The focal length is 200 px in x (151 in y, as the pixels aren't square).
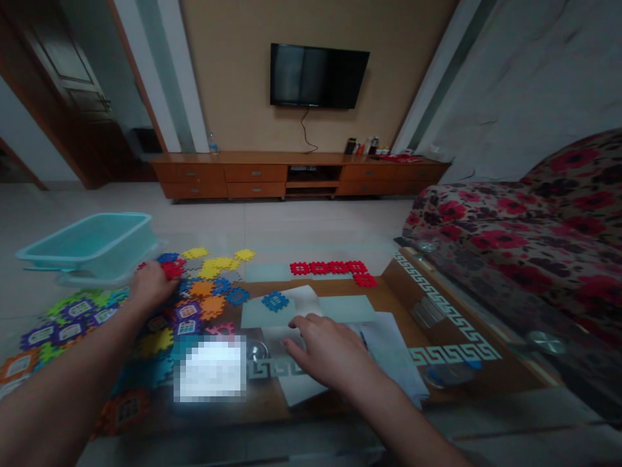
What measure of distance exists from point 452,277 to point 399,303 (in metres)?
0.428

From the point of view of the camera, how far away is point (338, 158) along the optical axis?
214.4cm

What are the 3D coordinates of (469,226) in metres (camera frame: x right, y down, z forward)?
(0.727, -0.042, 1.046)

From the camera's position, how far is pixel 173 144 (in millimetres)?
1587

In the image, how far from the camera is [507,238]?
92.8 centimetres

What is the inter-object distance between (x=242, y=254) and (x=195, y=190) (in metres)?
1.424

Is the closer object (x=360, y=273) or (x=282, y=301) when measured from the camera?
(x=282, y=301)

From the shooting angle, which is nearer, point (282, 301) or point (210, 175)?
point (282, 301)

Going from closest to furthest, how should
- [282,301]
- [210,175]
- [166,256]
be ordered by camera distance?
[282,301] → [166,256] → [210,175]

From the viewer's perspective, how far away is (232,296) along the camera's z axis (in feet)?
1.525

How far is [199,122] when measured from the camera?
1.498 m

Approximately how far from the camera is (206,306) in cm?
42.4

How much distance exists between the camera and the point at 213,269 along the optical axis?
1.723 feet

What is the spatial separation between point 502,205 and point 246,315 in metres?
1.363

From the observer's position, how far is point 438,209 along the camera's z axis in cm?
111.7

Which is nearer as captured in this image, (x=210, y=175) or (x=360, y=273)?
(x=360, y=273)

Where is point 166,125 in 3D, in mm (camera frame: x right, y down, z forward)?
(-1153, -1150, 1454)

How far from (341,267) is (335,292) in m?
0.343

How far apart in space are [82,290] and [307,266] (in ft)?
1.895

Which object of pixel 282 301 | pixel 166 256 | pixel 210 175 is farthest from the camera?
pixel 210 175

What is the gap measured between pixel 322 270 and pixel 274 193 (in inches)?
54.16

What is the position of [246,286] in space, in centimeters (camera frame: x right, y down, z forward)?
(-16.9, 18.0, 50.4)

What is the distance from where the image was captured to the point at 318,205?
1958 mm
